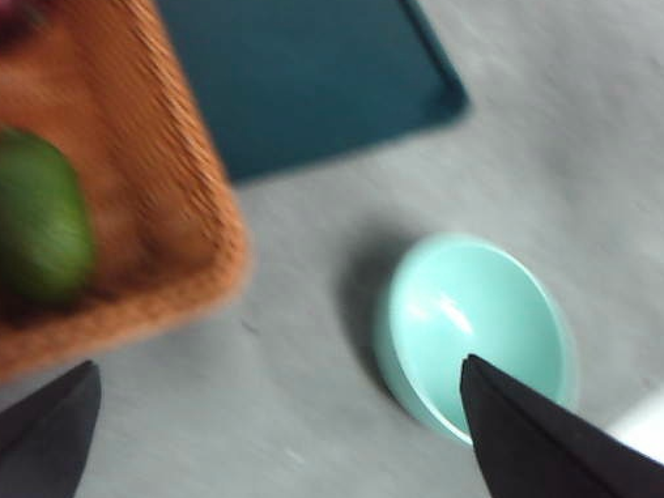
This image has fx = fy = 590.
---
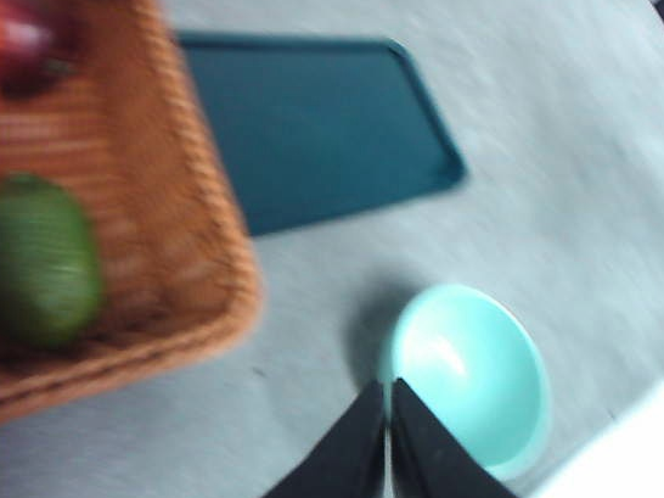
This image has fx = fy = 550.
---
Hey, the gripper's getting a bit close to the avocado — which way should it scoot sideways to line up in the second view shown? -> left
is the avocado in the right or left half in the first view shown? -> left
